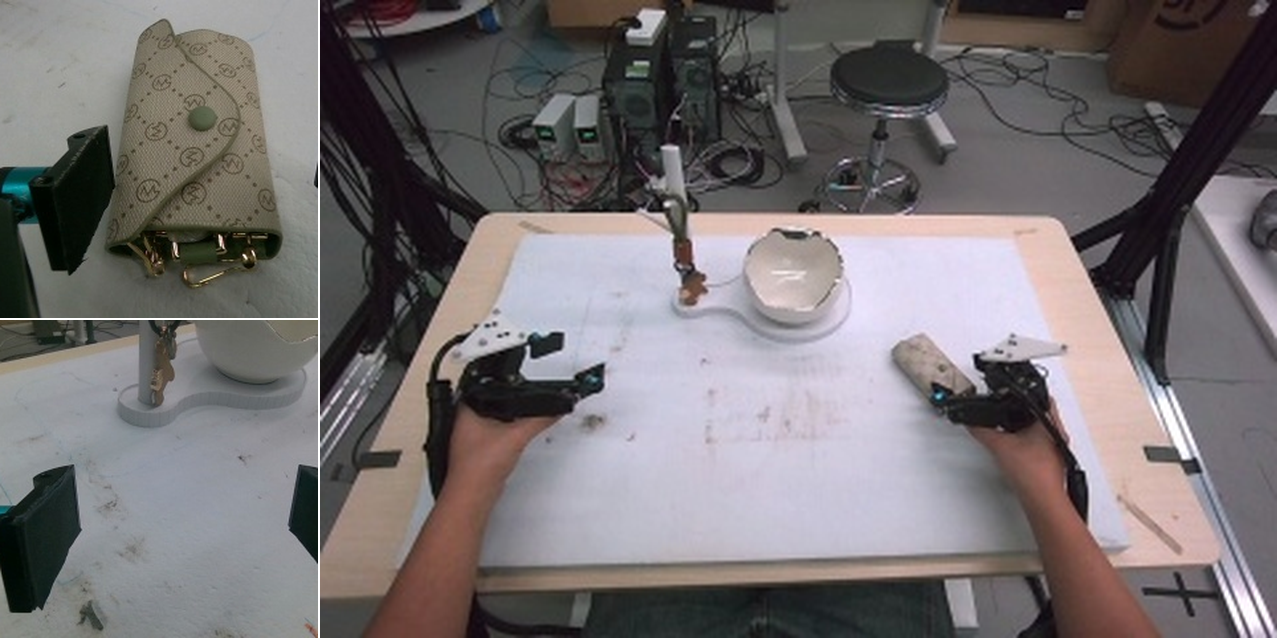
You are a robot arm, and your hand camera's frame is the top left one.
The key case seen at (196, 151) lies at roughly 9.9 cm from the camera.
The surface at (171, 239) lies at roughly 10.1 cm from the camera.
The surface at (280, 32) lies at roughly 18.1 cm from the camera.
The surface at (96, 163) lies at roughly 9.4 cm from the camera.
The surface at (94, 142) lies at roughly 9.3 cm from the camera.
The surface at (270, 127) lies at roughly 14.1 cm from the camera.
